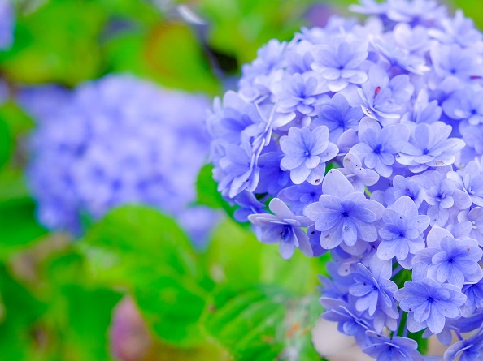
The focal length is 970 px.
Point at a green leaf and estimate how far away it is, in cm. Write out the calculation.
Pixel: (150, 269)
Endpoints: (106, 214), (201, 342)
Size in pixels = √((201 − 106)² + (342 − 214)²) = 159 px
Actual size ≈ 10.5 cm
Distance = focal length × actual size ÷ size in pixels = 970 × 10.5 ÷ 159 = 64.1 cm
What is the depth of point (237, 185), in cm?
49.0
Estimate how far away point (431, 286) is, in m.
0.460
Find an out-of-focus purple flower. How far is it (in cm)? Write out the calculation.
Pixel: (117, 152)
Endpoints: (31, 143), (205, 160)
Size in pixels = √((205 − 31)² + (160 − 143)²) = 175 px
Actual size ≈ 13.4 cm
Distance = focal length × actual size ÷ size in pixels = 970 × 13.4 ÷ 175 = 74.3 cm
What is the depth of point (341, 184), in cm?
46.3
